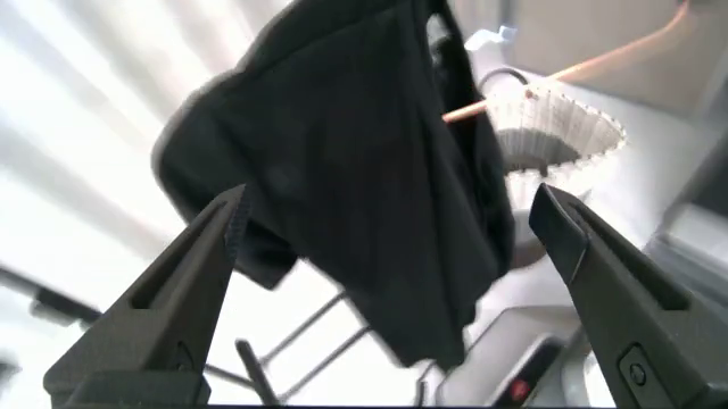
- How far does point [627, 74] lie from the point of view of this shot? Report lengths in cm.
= 139.7
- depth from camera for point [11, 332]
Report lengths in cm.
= 131.0
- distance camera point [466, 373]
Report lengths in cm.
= 85.5
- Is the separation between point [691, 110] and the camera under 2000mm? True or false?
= True
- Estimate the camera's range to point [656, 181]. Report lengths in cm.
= 121.0
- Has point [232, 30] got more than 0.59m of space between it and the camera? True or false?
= True
